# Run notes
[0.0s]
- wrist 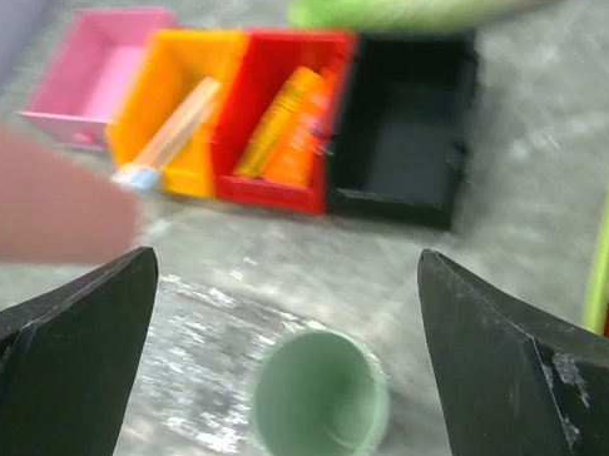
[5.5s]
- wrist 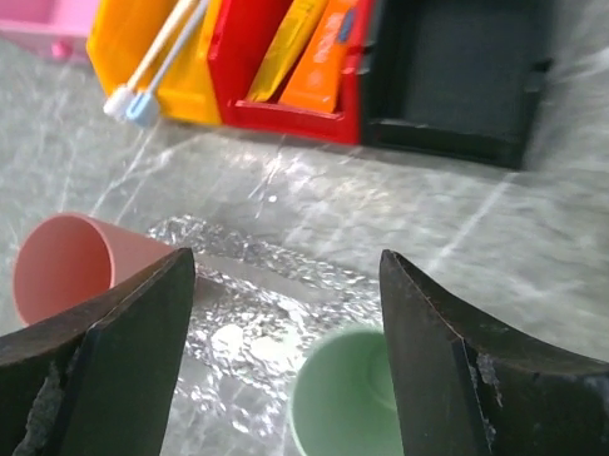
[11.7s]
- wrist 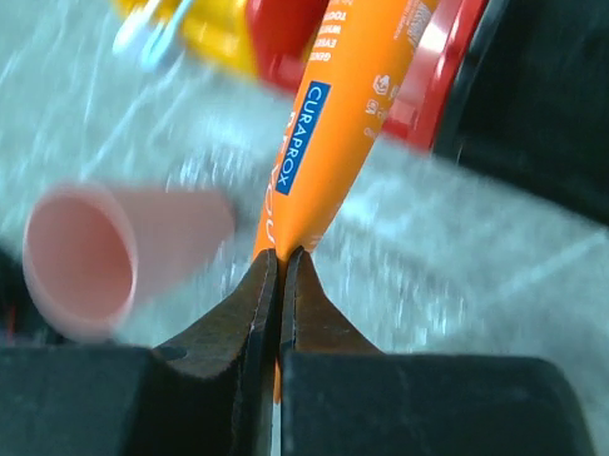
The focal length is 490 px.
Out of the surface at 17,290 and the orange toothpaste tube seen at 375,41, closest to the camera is the orange toothpaste tube seen at 375,41.
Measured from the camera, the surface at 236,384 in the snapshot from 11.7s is 0.050m away.
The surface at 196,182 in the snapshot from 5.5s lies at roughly 0.457m from the camera.
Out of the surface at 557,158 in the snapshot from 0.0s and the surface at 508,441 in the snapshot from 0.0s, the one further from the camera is the surface at 557,158 in the snapshot from 0.0s.
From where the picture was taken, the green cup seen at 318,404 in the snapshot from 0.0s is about 0.415m away.
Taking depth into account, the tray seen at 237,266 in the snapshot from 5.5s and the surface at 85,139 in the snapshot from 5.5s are 0.220m apart.
